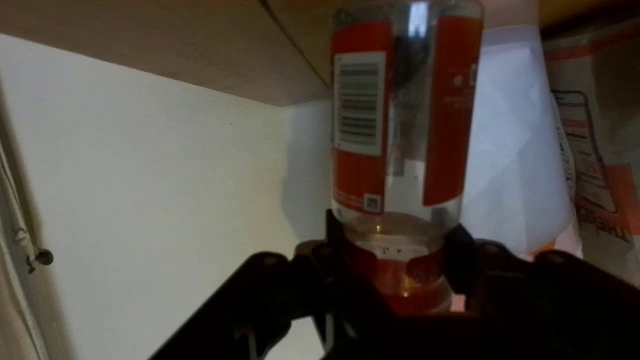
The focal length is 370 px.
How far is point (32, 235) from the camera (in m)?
0.554
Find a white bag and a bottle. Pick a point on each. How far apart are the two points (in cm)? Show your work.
White bag: at (515, 149), depth ≈ 26.0 cm
Bottle: at (407, 149), depth ≈ 12.8 cm
Difference in the image plane ≈ 10.7 cm
Depth difference = 26.0 - 12.8 = 13.2 cm
Straight-line distance = sqrt(difference in the image plane^2 + depth difference^2) = sqrt(10.7^2 + 13.2^2) = 17.0 cm
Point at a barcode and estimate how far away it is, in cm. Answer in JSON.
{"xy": [359, 102], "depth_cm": 12.8}
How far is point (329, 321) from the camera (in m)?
0.110
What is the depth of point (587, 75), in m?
0.262
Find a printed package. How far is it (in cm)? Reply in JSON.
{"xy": [594, 149], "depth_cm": 27.8}
